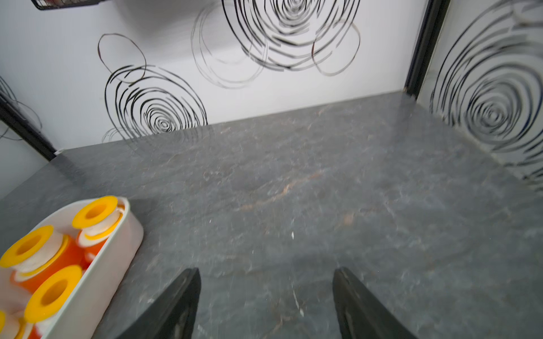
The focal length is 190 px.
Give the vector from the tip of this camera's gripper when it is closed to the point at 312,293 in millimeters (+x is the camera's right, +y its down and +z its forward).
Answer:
(55, 87, 129)

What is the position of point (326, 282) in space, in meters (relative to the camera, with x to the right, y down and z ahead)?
(0.074, 0.128, 0.231)

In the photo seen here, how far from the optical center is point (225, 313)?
227mm

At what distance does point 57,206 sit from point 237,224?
0.457 metres

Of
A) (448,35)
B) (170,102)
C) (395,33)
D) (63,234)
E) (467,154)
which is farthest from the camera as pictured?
(170,102)

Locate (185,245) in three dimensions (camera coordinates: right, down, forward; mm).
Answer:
(-129, 114, 304)

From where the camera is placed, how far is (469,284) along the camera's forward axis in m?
0.204

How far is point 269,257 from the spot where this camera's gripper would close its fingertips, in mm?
181

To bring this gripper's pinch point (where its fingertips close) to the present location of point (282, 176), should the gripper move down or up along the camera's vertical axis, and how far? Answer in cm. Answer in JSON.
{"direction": "up", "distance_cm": 3.7}

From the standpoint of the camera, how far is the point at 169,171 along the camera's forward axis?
0.456 m

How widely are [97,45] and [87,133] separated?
29.4cm

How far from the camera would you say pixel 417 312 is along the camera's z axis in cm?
19.6

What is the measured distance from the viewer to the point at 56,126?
0.641m

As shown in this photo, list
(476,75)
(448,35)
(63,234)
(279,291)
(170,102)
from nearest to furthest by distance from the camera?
(279,291), (63,234), (476,75), (448,35), (170,102)

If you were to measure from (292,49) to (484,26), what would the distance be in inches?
14.78

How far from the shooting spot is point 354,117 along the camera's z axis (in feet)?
1.540

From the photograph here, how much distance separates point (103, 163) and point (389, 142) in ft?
2.409

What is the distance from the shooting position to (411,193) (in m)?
0.294

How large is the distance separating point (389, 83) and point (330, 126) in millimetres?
248

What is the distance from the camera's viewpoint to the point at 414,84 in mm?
521

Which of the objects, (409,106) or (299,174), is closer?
(299,174)

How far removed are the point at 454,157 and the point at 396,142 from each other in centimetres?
8.9

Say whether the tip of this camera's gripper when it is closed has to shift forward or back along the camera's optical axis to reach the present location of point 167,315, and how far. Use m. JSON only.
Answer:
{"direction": "back", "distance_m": 0.029}

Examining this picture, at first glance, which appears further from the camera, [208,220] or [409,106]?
[409,106]

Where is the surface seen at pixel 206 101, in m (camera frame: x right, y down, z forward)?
(-0.182, -0.193, 0.586)

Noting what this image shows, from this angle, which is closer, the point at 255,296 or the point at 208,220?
the point at 255,296

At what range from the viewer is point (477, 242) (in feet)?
0.755
